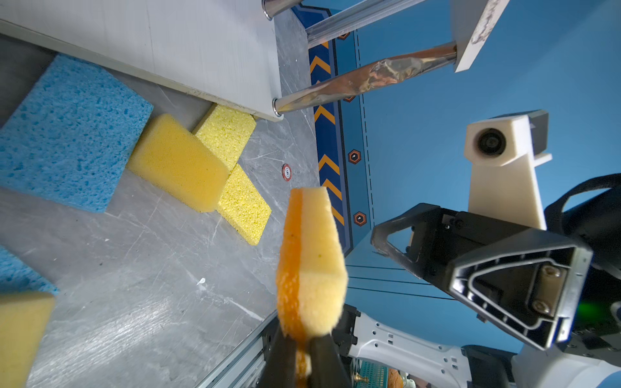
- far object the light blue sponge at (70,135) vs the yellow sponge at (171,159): the yellow sponge
